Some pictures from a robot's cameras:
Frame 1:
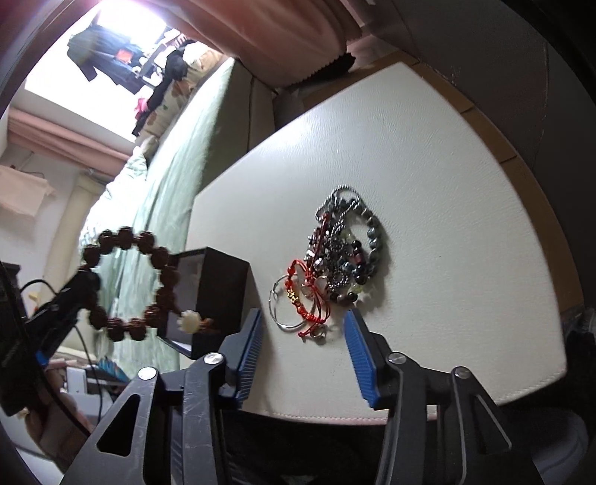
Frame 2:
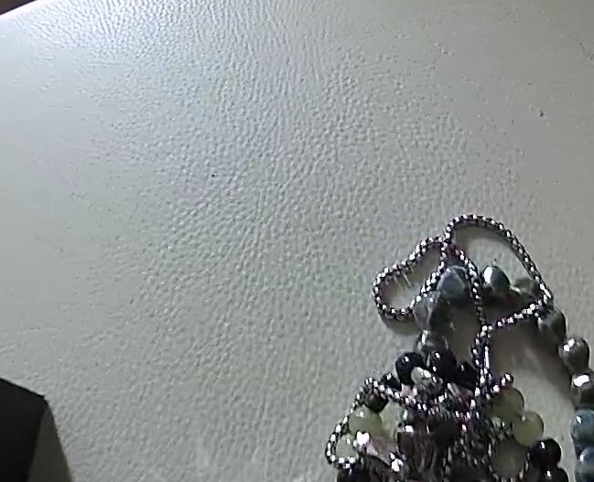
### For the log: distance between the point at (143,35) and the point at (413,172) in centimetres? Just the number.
11.3

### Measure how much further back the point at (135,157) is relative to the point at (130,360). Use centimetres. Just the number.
3.1

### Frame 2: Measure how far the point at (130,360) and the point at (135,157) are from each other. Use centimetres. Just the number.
6.7

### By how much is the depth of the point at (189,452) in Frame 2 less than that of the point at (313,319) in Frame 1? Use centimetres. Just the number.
4.7

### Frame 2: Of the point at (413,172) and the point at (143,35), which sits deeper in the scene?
point at (143,35)

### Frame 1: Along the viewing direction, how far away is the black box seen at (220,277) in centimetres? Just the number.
22.0

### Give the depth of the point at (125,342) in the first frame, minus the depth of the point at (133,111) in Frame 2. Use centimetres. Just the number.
37.0

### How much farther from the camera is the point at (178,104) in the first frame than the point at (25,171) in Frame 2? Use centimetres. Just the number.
108.5

